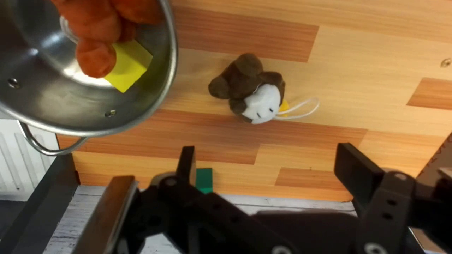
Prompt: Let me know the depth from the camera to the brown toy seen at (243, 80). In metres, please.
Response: 0.20 meters

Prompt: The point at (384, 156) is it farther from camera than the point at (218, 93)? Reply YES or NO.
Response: YES

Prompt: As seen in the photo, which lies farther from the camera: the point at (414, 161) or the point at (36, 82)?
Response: The point at (414, 161)

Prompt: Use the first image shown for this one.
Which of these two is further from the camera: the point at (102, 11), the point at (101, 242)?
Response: The point at (102, 11)

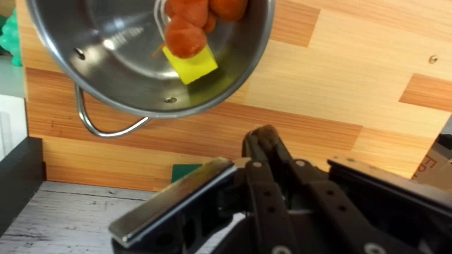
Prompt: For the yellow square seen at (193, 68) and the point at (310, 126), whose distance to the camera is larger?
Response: The point at (310, 126)

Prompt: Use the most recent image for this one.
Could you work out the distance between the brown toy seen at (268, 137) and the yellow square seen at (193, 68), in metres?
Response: 0.08 meters

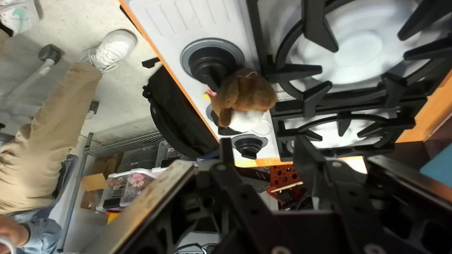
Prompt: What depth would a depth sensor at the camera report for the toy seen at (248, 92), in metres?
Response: 0.20 meters

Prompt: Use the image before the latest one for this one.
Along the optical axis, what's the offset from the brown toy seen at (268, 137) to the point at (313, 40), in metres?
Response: 0.06 meters

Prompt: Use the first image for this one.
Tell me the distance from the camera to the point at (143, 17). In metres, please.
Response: 0.17 meters

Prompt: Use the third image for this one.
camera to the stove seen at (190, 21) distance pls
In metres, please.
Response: 0.18 meters

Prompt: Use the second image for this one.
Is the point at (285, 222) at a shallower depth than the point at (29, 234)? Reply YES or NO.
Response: YES

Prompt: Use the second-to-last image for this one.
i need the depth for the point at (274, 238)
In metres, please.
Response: 0.08 meters

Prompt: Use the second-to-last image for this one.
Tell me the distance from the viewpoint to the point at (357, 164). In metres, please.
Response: 0.12 meters

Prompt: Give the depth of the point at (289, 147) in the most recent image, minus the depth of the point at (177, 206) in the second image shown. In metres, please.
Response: 0.26 meters

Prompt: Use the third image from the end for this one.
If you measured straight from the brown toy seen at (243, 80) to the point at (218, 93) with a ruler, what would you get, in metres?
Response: 0.02 meters

